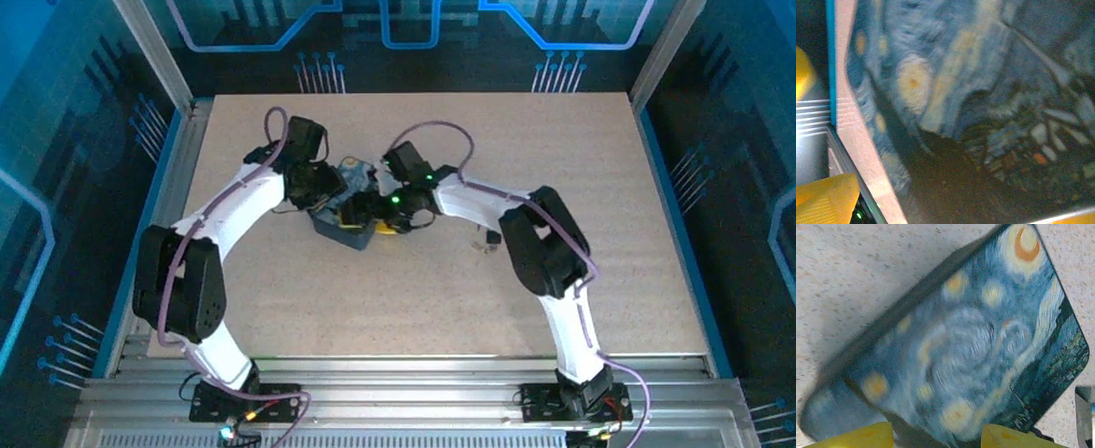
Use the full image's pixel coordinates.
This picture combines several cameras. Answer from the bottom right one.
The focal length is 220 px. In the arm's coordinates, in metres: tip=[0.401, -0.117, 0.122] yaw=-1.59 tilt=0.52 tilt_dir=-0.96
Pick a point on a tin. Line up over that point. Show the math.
Tin: at (968, 348)
Where the gripper would land: (911, 404)
Error right in the image ~ 0.034 m
Error up in the image ~ 0.031 m
Image right, in the arm's axes = (cos(yaw), sin(yaw)) = (cos(-1.59), sin(-1.59)) = (-0.019, -1.000)
Image up, in the arm's axes = (-sin(yaw), cos(yaw)) = (1.000, -0.019)
Move = error right * image right + error up * image up = 0.034 * (-0.019, -1.000) + 0.031 * (1.000, -0.019) = (0.030, -0.035) m
New position = tip + move = (0.401, -0.117) + (0.030, -0.035) = (0.431, -0.152) m
Distance to move = sqrt(0.030**2 + (-0.035)**2) = 0.046 m
Lined up before the move (within 0.02 m)? 0.046 >= 0.02, so no
